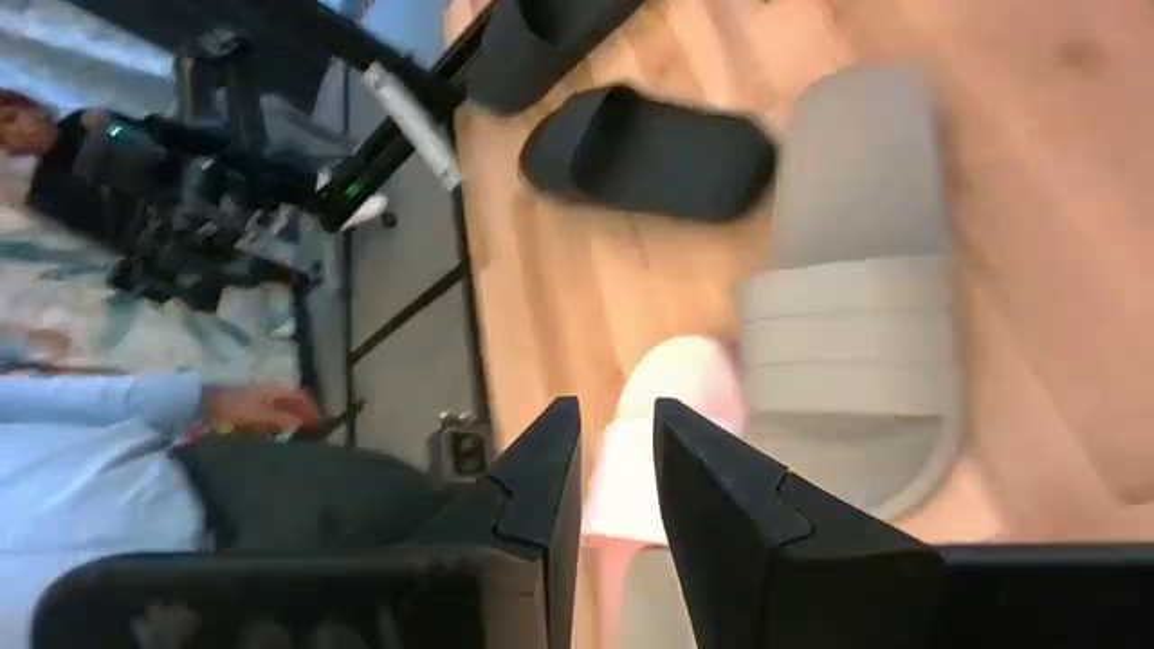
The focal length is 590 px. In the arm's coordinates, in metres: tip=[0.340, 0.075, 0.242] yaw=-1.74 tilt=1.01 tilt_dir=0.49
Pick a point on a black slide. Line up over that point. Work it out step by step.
Black slide: at (635, 154)
Where the gripper would land: (965, 502)
Gap right in the image ≈ -0.151 m
Gap up in the image ≈ 0.256 m
Image right, in the arm's axes = (cos(yaw), sin(yaw)) = (cos(-1.74), sin(-1.74)) = (-0.168, -0.986)
Image up, in the arm's axes = (-sin(yaw), cos(yaw)) = (0.986, -0.168)
Move = gap right * image right + gap up * image up = -0.151 * (-0.168, -0.986) + 0.256 * (0.986, -0.168) = (0.278, 0.106) m
New position = tip + move = (0.340, 0.075) + (0.278, 0.106) = (0.618, 0.181) m
Distance to move = sqrt(0.278^2 + 0.106^2) = 0.298 m
Lined up already (within 0.02 m)? 0.298 >= 0.02, so no
